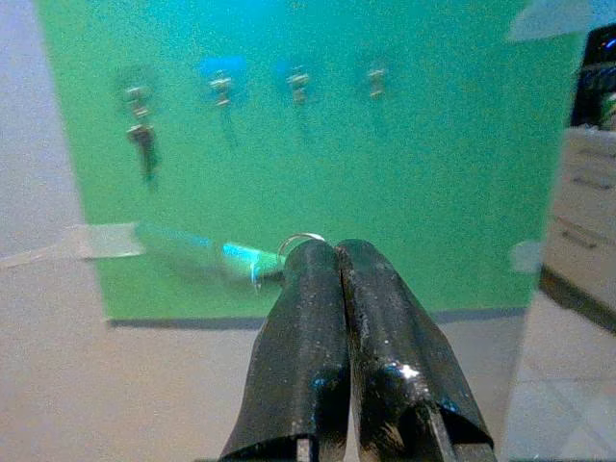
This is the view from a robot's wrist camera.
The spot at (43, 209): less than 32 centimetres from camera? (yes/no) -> No.
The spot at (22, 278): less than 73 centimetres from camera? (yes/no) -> Yes.
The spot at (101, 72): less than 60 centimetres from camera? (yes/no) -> Yes.
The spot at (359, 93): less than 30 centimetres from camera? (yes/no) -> No.
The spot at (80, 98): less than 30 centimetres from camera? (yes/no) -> No.
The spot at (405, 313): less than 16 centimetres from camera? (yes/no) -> Yes.
